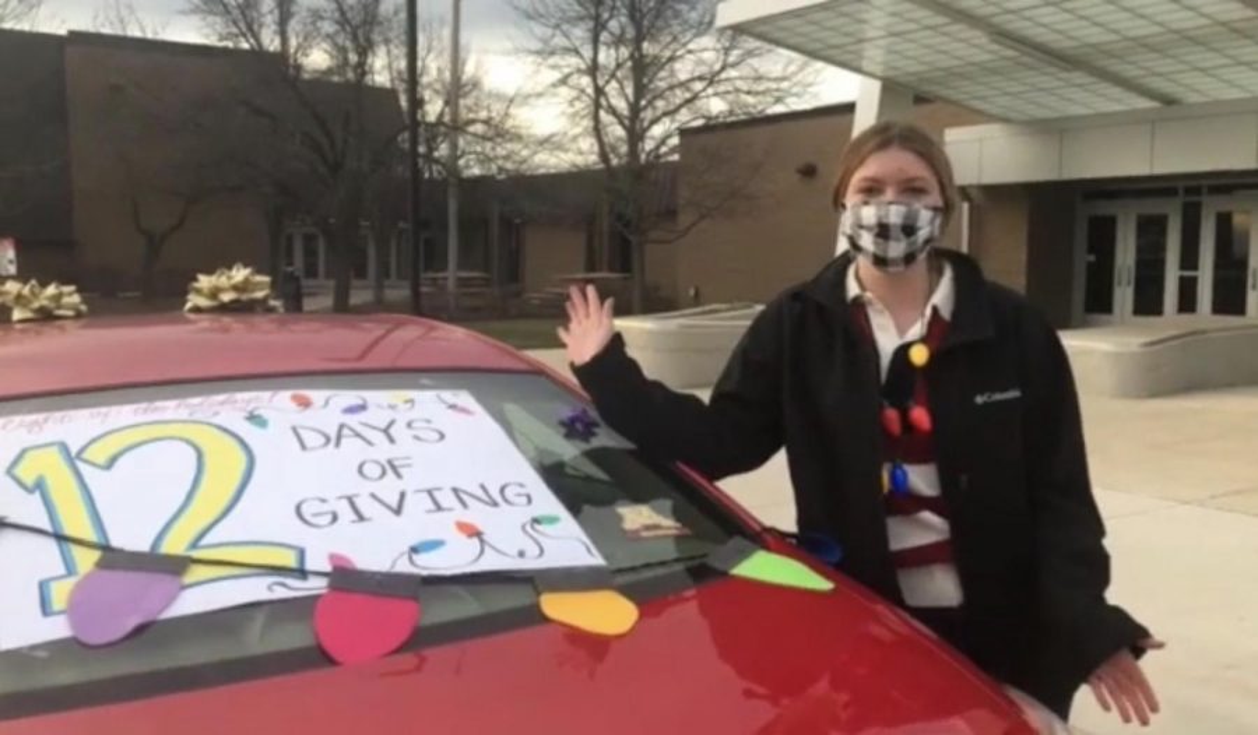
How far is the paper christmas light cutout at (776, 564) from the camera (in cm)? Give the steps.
Edge pixels: (717, 548), (828, 591)
Real size ≈ 21.6 cm
Size in pixels = √((828 - 717)² + (591 - 548)²) = 119 px
Focal length ≈ 1270 px
Distance from the camera = focal length × real size / size in pixels = 1270 × 21.6 / 119 = 230.5 cm
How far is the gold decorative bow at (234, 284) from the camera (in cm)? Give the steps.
Edge pixels: (187, 288), (273, 287)
Real size ≈ 25.5 cm
Size in pixels = √((273 - 187)² + (288 - 287)²) = 86 px
Distance from the camera = focal length × real size / size in pixels = 1270 × 25.5 / 86 = 376.6 cm
